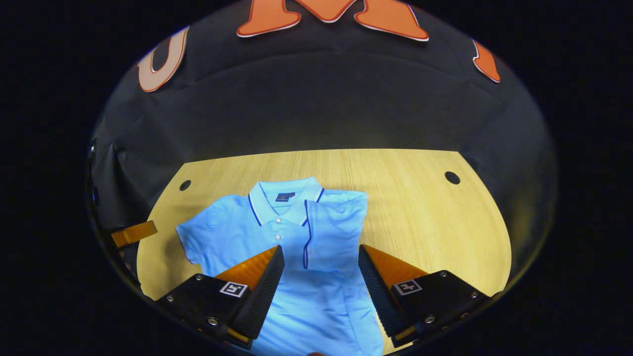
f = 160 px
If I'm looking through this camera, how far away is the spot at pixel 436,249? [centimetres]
19.7 centimetres
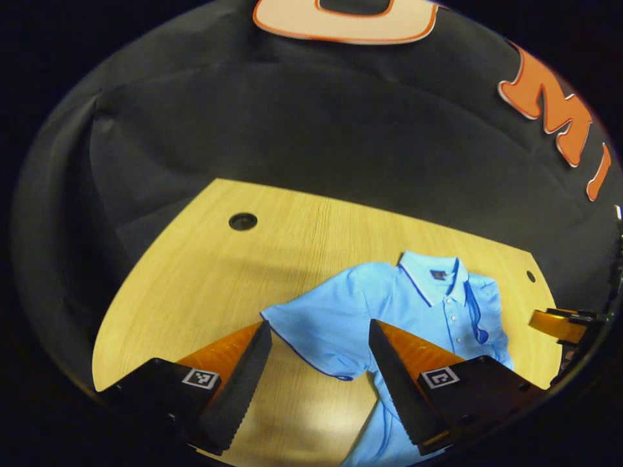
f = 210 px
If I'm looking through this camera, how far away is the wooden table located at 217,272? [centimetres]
27.2 centimetres
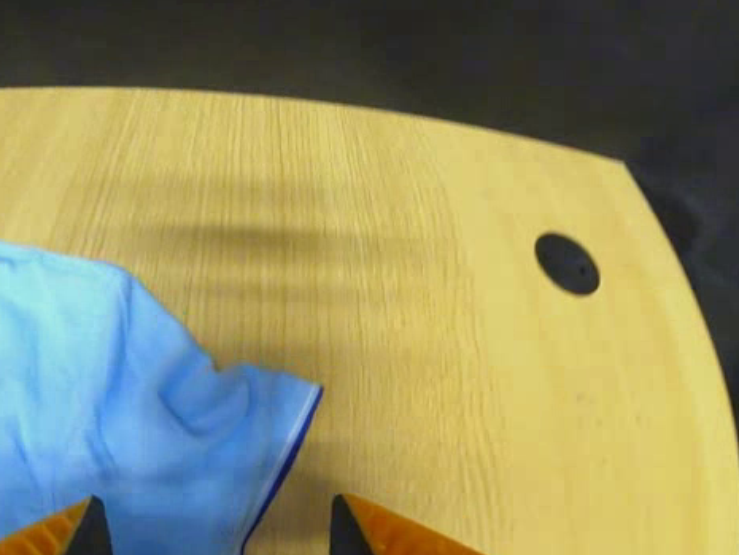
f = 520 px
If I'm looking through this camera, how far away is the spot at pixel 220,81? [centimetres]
30.3 centimetres
